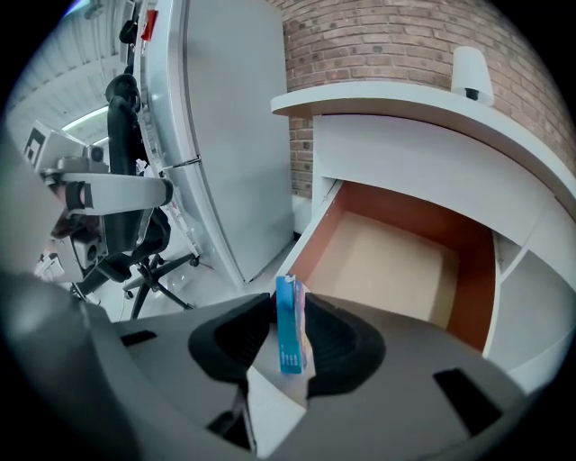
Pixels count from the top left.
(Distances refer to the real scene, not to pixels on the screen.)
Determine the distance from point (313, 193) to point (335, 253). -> 117 millimeters
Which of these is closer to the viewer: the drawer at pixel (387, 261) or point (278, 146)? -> The drawer at pixel (387, 261)
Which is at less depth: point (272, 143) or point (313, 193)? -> Point (313, 193)
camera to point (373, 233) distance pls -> 239 millimeters
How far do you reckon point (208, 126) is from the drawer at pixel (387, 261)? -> 566 millimeters
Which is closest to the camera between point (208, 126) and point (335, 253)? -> Point (335, 253)
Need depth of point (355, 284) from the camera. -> 199 millimeters
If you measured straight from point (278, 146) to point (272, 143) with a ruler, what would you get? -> 49 millimeters
